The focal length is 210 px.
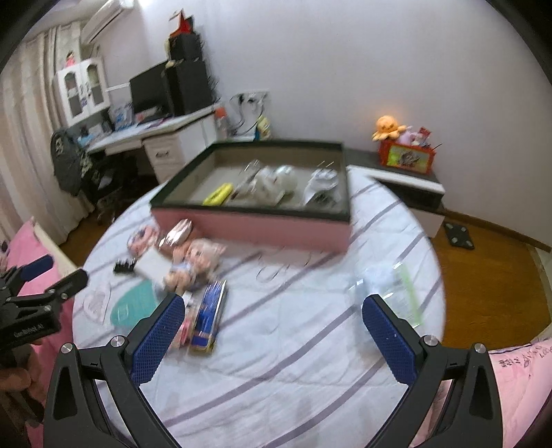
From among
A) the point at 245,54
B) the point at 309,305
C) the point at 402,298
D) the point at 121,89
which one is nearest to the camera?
the point at 402,298

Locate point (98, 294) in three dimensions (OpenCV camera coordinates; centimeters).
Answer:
(-25.4, 8.5, 22.5)

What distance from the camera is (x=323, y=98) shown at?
1116 millimetres

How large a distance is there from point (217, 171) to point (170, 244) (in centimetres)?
25.1

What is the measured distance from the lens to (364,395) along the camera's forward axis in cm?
13.0

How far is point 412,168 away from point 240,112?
1.206m

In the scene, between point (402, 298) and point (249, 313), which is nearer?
point (402, 298)

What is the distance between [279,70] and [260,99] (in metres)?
0.247

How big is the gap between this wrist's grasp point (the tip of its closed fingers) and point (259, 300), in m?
0.095

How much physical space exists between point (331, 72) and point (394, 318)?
1.406 m

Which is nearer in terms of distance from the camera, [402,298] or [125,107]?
[402,298]

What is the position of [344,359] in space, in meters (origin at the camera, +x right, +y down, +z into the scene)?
(0.064, 0.110, 0.159)

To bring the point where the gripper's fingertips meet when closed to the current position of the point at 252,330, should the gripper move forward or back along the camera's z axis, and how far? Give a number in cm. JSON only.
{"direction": "forward", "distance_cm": 6.3}

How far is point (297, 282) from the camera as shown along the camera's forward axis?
0.229 metres

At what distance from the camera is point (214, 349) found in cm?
17.8

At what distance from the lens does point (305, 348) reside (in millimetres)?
173

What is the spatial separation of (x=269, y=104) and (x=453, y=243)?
1614 mm

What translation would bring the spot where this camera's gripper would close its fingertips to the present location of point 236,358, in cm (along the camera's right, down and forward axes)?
(-3.4, 7.6, 4.2)

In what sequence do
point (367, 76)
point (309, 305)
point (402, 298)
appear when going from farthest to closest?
point (367, 76) → point (309, 305) → point (402, 298)

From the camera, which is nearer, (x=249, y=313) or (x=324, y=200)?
(x=249, y=313)

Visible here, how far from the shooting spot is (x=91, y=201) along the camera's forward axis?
55.48 inches

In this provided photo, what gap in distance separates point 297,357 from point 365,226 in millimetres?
199

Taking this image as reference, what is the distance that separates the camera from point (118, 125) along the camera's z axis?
161.4cm

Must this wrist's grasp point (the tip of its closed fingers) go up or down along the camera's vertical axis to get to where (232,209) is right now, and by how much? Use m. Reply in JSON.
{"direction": "up", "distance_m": 0.068}

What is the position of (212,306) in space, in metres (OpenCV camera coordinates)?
(-0.060, 0.071, 0.203)

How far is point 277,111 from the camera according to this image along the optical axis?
4.162 ft

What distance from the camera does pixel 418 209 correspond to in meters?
0.988
